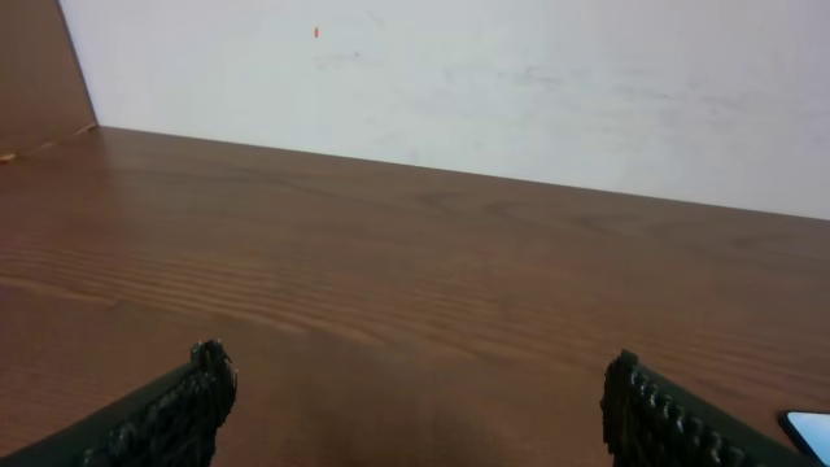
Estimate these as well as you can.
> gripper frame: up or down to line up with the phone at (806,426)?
Down
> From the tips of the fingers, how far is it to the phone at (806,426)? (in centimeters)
Approximately 34.7cm
